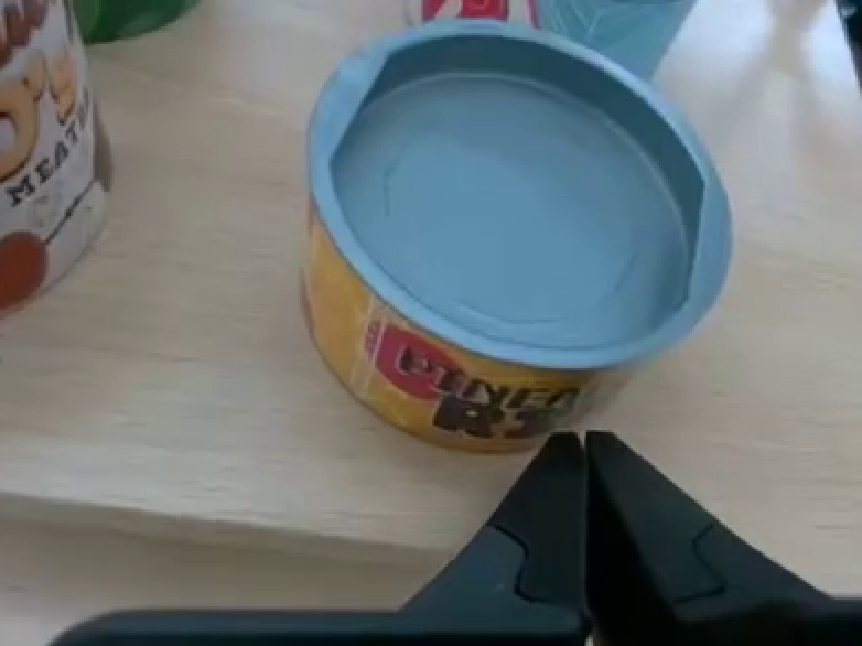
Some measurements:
> Report the depth value at the short yellow-labelled can.
A: 6 cm
B: 3 cm
C: 11 cm
D: 20 cm
C
> Would the short yellow-labelled can make it through a 10 cm-wide passage?
A: No
B: Yes
B
